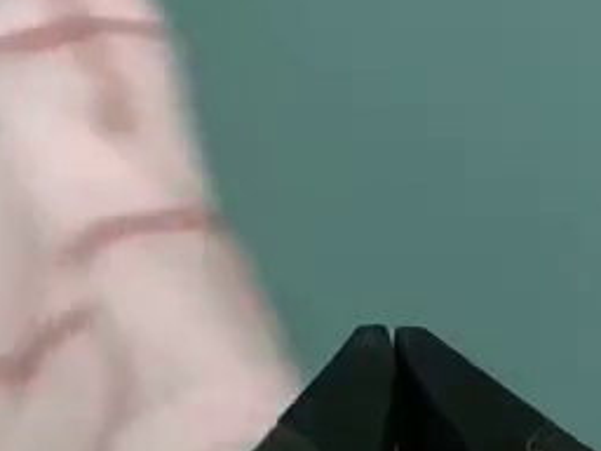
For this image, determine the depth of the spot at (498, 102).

10.6 inches

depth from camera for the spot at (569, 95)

10.9 inches

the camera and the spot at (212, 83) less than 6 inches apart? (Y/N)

N

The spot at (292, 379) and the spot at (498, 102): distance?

5.0 inches

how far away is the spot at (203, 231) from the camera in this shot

8.7 inches

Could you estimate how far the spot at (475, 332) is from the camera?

9.1 inches

